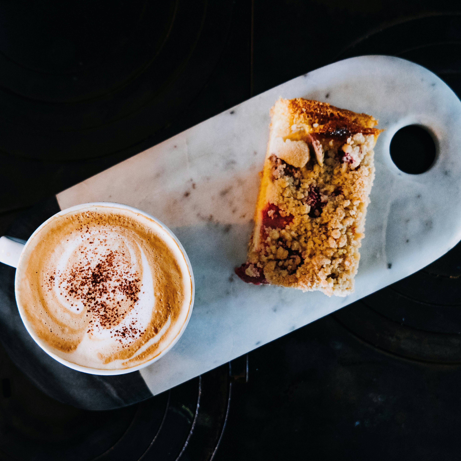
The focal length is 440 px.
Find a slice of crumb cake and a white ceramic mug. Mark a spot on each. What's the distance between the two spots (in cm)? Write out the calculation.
Slice of crumb cake: at (313, 198), depth ≈ 25.2 cm
White ceramic mug: at (18, 253), depth ≈ 23.1 cm
Gap across the image ≈ 16.1 cm
Depth gap = 25.2 - 23.1 = 2.1 cm
Straight-line distance = √(gap across the image² + depth gap²) = √(16.1² + 2.1²) = 16.2 cm
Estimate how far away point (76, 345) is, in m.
0.23
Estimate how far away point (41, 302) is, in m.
0.23
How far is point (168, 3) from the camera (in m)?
0.33
